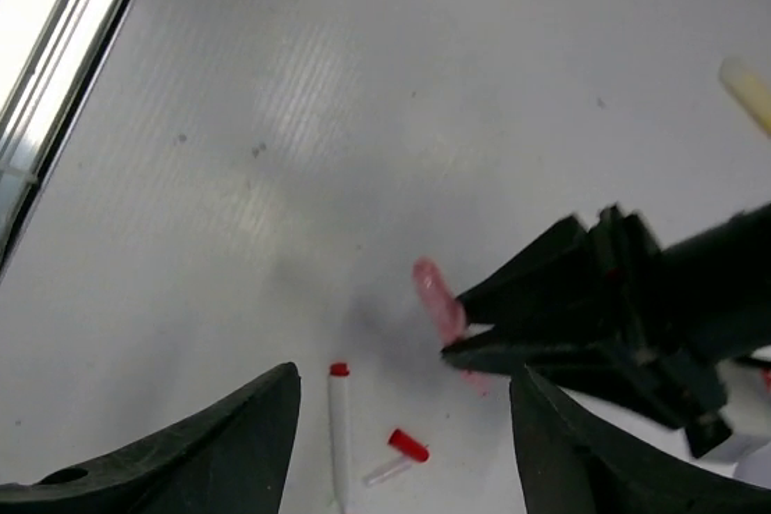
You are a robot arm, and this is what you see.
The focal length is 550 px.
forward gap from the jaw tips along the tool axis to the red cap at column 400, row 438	9.5 cm
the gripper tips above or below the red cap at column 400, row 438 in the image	above
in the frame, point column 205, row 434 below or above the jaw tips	below
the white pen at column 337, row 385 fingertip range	21.2 cm
